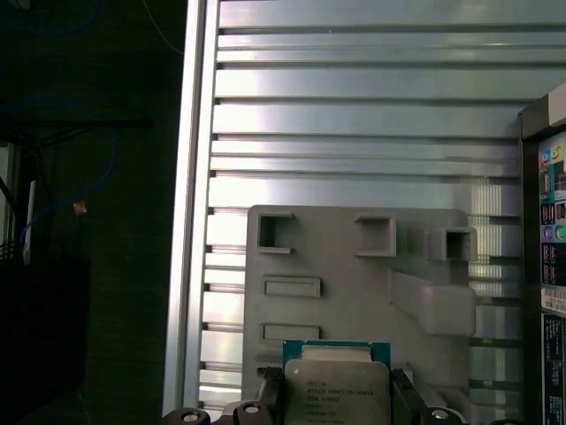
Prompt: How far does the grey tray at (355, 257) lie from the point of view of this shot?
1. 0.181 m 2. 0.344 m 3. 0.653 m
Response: 2.

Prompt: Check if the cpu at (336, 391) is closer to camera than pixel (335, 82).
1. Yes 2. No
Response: 1.

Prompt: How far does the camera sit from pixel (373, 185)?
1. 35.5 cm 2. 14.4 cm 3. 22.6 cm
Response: 1.

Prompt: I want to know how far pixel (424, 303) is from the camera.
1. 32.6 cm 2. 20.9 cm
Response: 2.

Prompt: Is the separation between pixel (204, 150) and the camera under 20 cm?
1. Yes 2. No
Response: 2.

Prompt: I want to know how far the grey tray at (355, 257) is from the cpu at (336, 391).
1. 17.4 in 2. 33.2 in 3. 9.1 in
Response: 3.

